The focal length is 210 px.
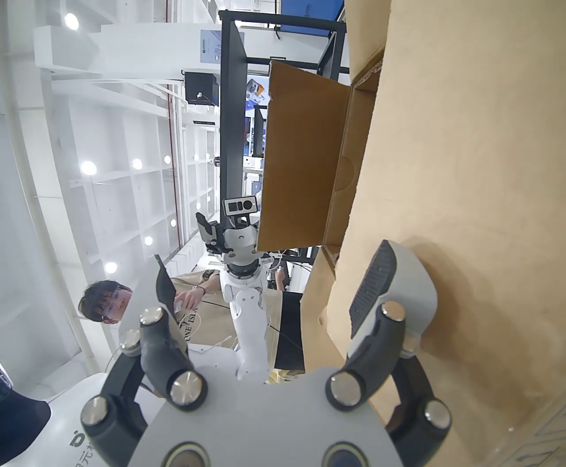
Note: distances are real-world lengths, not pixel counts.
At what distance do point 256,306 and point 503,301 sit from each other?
1.451ft

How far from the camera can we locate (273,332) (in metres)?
0.76

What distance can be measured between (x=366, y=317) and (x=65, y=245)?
14.804 feet

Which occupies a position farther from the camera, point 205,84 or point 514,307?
point 205,84

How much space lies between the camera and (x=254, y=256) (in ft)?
1.23

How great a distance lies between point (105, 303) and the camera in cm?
77.6

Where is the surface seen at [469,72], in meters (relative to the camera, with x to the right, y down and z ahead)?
(0.075, -0.064, 0.078)

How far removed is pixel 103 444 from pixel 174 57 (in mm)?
4067

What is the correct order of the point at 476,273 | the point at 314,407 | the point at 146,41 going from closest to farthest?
the point at 314,407 → the point at 476,273 → the point at 146,41

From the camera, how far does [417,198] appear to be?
0.10 meters

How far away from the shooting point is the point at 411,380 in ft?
0.23

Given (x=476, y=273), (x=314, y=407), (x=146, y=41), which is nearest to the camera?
(x=314, y=407)

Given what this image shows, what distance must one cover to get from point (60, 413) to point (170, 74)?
3948 mm

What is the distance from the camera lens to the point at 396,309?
2.80 inches

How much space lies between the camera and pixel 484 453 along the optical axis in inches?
2.76

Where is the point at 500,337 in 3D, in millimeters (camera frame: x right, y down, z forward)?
(76, 36, 70)

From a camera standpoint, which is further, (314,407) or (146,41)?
(146,41)

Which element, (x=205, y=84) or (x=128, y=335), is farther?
(x=205, y=84)

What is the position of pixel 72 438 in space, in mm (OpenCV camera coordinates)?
(-297, 288, 263)

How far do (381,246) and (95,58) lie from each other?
4714 millimetres

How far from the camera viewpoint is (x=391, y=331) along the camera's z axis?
67 millimetres

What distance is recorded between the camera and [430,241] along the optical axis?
3.84 inches

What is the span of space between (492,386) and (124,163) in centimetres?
509.4
